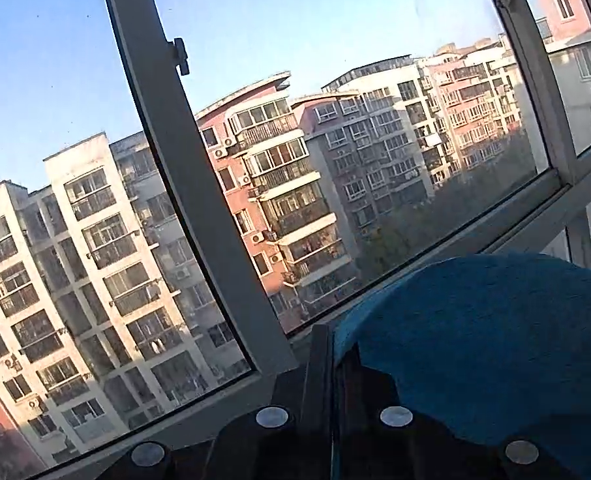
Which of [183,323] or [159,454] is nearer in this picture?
[159,454]

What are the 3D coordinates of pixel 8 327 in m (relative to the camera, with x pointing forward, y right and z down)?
(0.461, -0.417, 0.126)

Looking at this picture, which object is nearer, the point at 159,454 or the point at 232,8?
the point at 159,454

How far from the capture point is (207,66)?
1.738 ft

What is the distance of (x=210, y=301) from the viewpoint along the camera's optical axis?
1.827ft

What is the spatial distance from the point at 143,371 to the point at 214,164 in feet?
1.03

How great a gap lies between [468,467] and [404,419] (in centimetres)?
1.7

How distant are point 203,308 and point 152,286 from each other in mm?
78

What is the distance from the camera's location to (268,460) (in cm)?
7.1

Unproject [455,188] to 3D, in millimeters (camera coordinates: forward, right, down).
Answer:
(728, 308, -99)

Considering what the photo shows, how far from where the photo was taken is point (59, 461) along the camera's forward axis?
47.7 centimetres

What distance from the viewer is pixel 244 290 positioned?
54.1 cm

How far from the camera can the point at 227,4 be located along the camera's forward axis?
530mm

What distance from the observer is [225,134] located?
55.5cm

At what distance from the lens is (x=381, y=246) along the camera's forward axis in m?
0.67

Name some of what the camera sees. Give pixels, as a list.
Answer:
- blue garment (570, 362)
- wide bay window (276, 82)

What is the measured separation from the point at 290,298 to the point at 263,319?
77mm

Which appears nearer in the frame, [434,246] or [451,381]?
[451,381]
